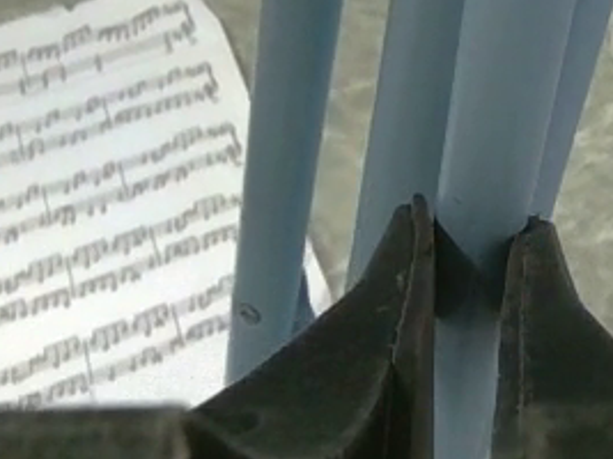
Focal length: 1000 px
> camera to the surface at (588, 251) distance pls
I need it in inches.
About 18.6 inches.
> depth of the surface at (157, 317)
I need it in inches.
About 19.4 inches.
> Checking: how far is the surface at (343, 249) from my camera right now? I need it in inches.
About 19.6 inches.
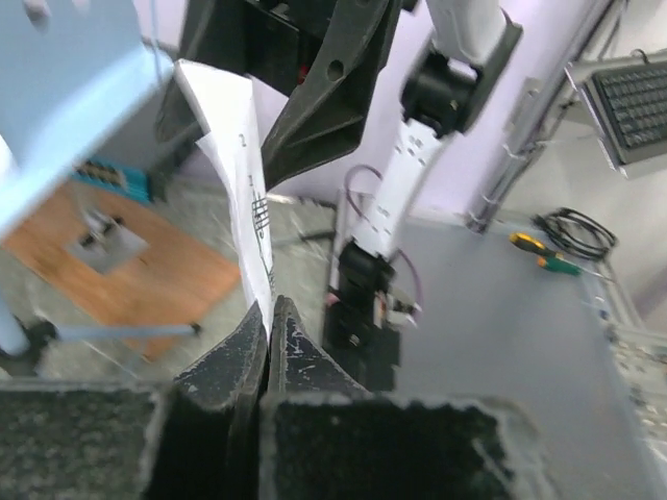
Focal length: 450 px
> camera to the surface at (406, 20) distance pls
I need it in inches.
About 28.6 inches.
> depth of the surface at (213, 95)
I need it in inches.
About 4.4 inches.
> Checking: how far is the surface at (455, 315) from my camera right now? I need it in inches.
About 31.9 inches.
